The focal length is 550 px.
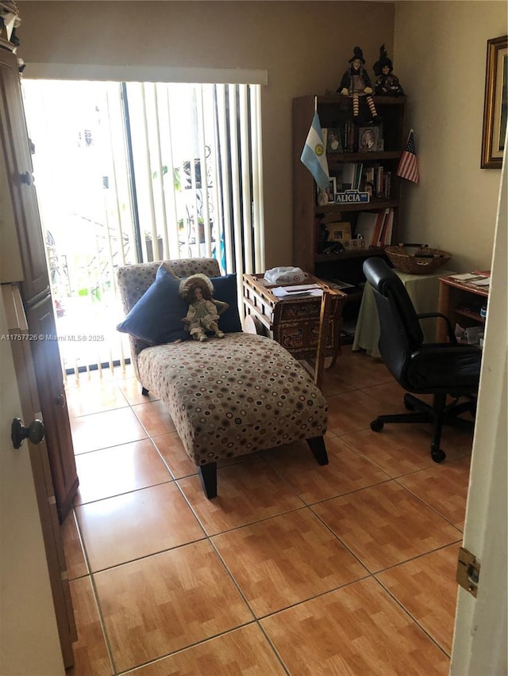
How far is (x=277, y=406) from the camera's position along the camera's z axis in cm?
258

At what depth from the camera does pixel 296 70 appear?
3930 mm

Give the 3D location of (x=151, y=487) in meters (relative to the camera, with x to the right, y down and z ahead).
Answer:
(-0.49, 0.72, 2.63)

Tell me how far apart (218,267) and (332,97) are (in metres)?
1.43

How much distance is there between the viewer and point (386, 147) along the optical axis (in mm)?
4242

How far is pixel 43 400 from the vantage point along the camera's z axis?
2.18m

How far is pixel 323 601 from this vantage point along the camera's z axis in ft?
6.34

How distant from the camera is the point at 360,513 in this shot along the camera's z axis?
7.81 ft

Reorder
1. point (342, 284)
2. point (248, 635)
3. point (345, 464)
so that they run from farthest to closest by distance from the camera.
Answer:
point (342, 284) > point (345, 464) > point (248, 635)

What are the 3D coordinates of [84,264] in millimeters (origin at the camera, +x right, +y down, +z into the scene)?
(-1148, -500, 3729)

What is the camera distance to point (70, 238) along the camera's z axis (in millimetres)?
3631

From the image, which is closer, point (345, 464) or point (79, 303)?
point (345, 464)

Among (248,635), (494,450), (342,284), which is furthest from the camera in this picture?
(342,284)

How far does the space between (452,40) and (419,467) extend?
2.81 meters

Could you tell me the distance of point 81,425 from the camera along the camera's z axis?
327 centimetres

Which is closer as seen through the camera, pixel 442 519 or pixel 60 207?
pixel 442 519

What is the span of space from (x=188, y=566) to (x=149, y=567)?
15cm

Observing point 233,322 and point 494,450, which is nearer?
point 494,450

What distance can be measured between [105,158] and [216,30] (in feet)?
3.72

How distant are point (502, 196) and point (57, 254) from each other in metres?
3.41

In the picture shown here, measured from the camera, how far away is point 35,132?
3.36 metres

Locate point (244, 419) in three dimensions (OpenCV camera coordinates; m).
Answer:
(-0.04, 0.37, 2.51)

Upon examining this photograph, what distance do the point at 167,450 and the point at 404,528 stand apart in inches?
51.3
